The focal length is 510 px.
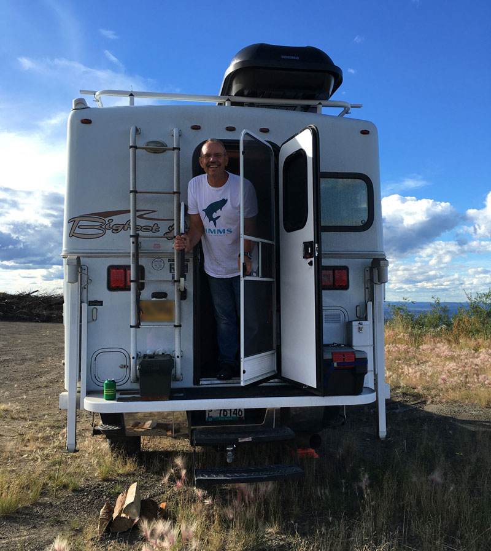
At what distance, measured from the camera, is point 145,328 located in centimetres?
424

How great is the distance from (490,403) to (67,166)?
6223mm

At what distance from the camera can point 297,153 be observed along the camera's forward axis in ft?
13.8

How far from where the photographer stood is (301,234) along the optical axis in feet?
13.6

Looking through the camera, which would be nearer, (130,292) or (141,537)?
(141,537)

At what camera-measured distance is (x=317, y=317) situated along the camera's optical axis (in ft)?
12.7

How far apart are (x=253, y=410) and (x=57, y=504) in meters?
1.63

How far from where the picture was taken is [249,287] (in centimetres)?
407

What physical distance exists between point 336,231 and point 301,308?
2.96 feet

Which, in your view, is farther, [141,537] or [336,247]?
[336,247]

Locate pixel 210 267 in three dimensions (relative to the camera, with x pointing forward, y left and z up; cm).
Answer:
(448, 31, 7)

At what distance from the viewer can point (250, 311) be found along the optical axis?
4078 mm

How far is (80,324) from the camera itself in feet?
13.7

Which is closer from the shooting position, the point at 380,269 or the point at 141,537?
the point at 141,537

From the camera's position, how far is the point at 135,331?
418 cm

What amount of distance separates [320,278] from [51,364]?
8.11 m

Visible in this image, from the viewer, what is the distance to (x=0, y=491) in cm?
381

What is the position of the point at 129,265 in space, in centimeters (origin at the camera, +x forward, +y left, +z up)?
(427, 96, 8)

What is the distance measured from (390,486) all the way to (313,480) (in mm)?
617

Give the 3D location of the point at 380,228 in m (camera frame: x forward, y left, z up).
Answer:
(4.72, -1.24, 0.43)

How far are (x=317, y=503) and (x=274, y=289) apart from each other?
1739 millimetres
